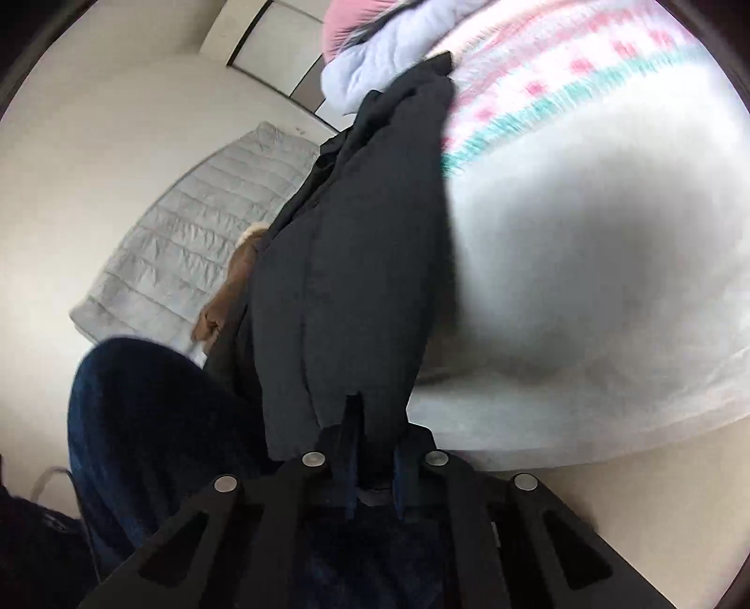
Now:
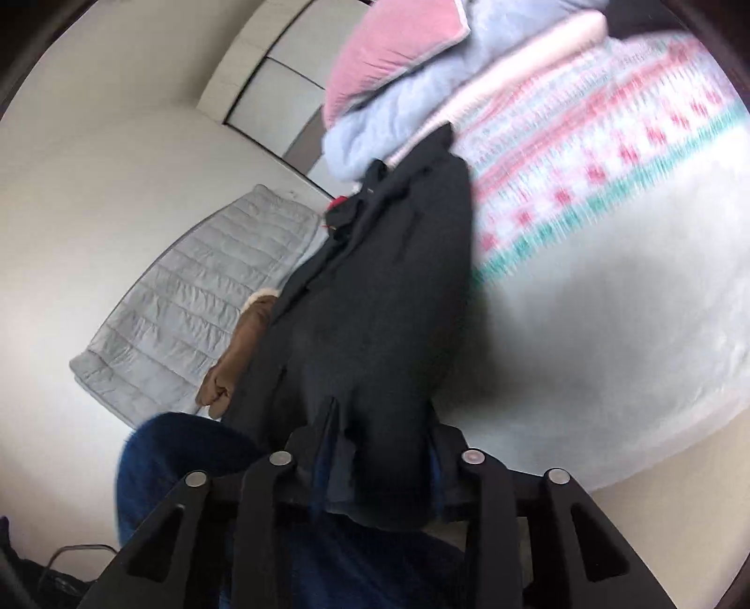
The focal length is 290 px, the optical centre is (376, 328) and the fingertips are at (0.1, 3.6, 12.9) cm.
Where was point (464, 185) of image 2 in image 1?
[443, 102]
